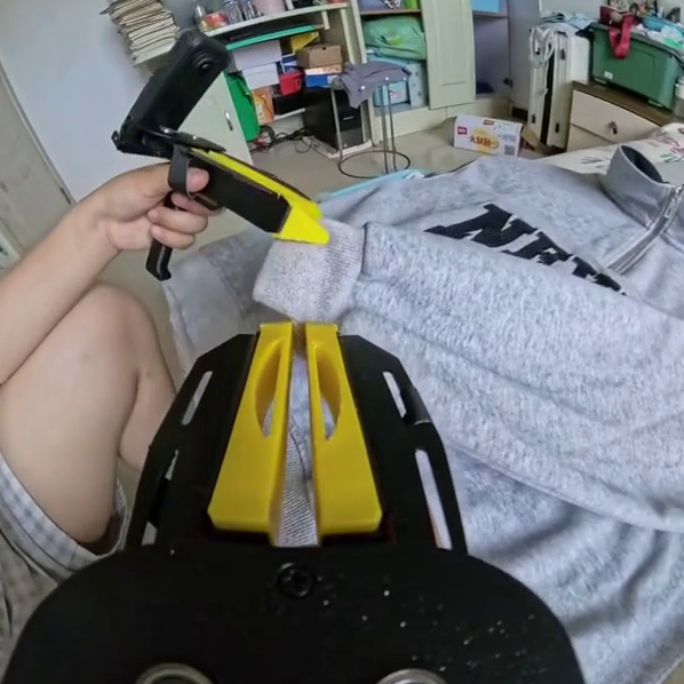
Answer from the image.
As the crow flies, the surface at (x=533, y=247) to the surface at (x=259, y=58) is 2.32 m.
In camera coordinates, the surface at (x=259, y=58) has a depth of 1.62 m.
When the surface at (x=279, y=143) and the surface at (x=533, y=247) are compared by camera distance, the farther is the surface at (x=279, y=143).
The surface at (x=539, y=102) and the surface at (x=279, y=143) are 1.94 m apart.
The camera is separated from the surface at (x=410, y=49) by 1.65 m.
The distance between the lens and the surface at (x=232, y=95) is 1.65 m.
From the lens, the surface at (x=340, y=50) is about 1.58 m away.
